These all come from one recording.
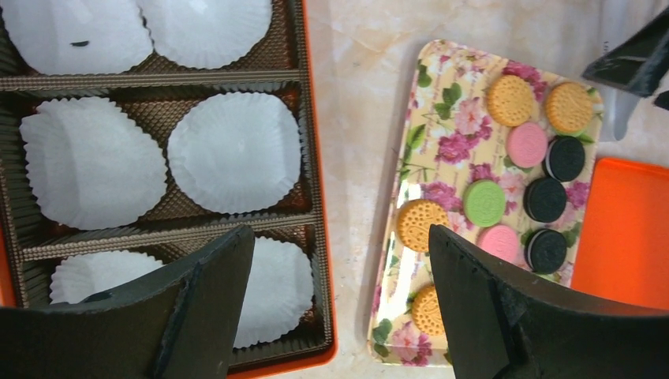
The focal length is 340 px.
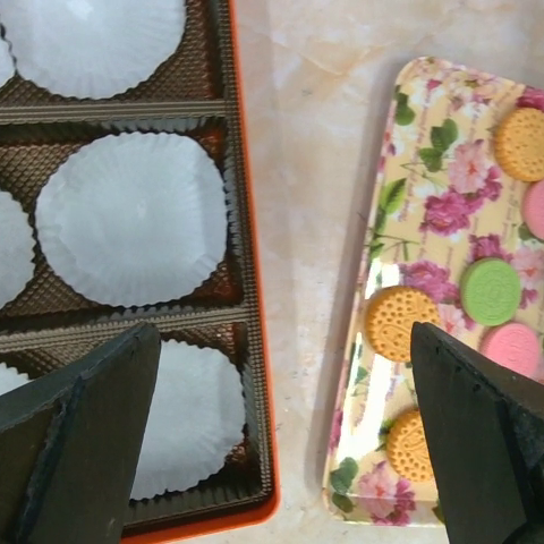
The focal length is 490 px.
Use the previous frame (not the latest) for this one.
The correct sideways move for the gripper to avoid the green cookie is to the left.
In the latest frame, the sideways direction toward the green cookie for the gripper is right.
